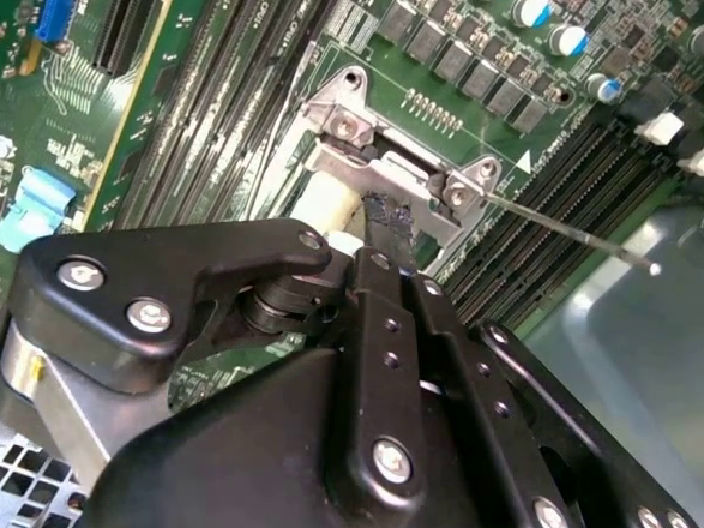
If I'm looking through this camera, how far away is the cover at pixel x=359, y=157?

0.157 m

How much distance lies between the cover at pixel x=359, y=157 and the spot at pixel x=361, y=131, point to point?

0.008 m

What is the depth value of the spot at pixel x=257, y=234?

0.105 m

Which is nearest the camera out of the spot at pixel x=265, y=75 and the spot at pixel x=669, y=213?

The spot at pixel x=265, y=75

